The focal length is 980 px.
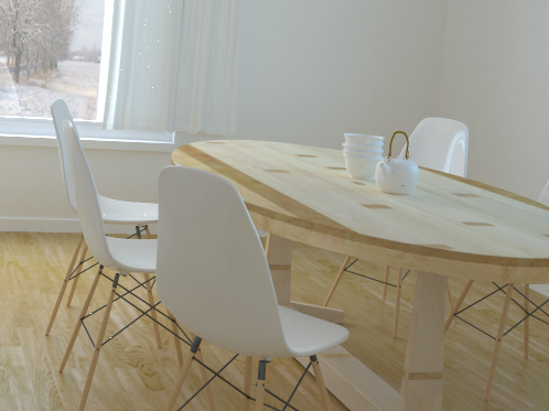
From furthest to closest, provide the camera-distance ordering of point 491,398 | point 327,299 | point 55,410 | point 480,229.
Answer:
point 327,299 > point 491,398 > point 55,410 > point 480,229

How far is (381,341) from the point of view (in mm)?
4219

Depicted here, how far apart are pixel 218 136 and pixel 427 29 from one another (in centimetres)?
150

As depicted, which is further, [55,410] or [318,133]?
[318,133]

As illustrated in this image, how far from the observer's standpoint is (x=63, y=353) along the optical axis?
3.64 m

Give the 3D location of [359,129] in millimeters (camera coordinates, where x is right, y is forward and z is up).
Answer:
(526, 6100, 472)

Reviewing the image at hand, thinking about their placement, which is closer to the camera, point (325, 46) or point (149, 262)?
point (149, 262)

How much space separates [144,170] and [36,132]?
664 mm

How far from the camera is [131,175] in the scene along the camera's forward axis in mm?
5652

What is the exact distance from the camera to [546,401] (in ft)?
12.2

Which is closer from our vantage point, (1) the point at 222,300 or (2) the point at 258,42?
(1) the point at 222,300

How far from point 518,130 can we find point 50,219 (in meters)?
2.65

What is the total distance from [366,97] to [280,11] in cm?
78

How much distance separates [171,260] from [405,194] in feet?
3.73

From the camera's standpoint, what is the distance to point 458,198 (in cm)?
340

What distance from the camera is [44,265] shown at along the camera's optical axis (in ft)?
15.8

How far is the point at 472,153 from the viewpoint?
590 cm

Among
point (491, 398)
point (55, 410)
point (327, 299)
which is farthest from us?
point (327, 299)

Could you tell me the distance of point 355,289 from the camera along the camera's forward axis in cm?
500

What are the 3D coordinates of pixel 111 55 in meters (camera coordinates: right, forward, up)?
(-0.92, 5.44, 0.84)

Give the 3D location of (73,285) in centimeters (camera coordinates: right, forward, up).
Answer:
(-86, 417, -34)

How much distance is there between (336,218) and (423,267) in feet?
1.11

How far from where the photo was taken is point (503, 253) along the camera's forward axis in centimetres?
257
